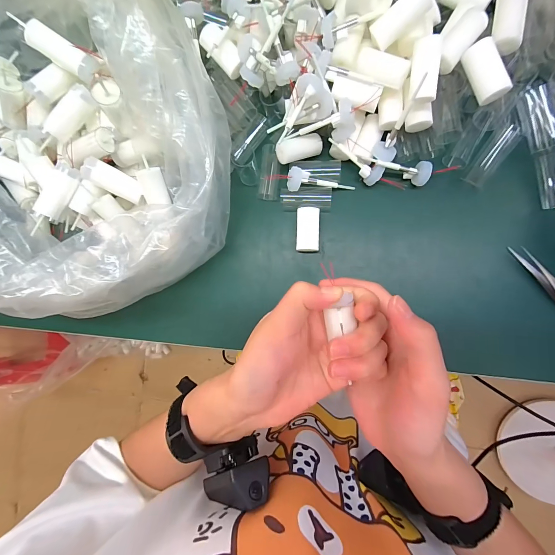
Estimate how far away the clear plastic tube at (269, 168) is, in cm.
28.0
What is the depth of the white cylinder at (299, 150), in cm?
26.7
